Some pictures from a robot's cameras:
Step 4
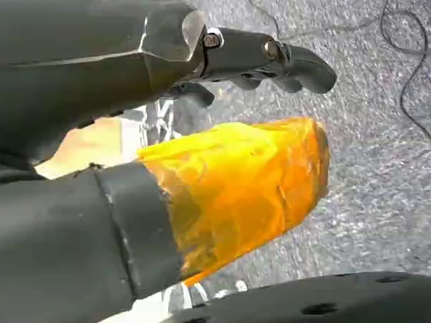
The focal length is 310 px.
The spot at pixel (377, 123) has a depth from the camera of 23.0 in.
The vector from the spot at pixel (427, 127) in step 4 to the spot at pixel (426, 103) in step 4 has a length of 1.7 in.
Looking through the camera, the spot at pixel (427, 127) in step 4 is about 20.0 in away.
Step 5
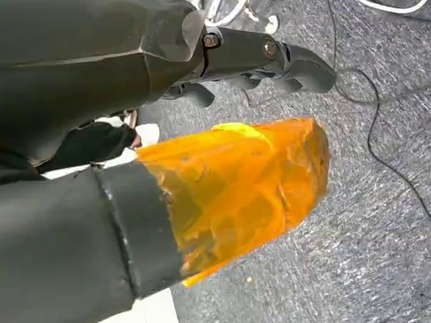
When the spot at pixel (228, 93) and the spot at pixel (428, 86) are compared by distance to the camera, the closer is the spot at pixel (428, 86).
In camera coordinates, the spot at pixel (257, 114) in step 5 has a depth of 34.7 in.
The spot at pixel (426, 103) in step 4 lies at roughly 20.1 in from the camera.
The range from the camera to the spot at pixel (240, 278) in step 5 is 37.3 in.
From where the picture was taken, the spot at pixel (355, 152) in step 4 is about 24.4 in away.
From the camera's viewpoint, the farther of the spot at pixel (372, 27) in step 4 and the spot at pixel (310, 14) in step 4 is the spot at pixel (310, 14) in step 4.
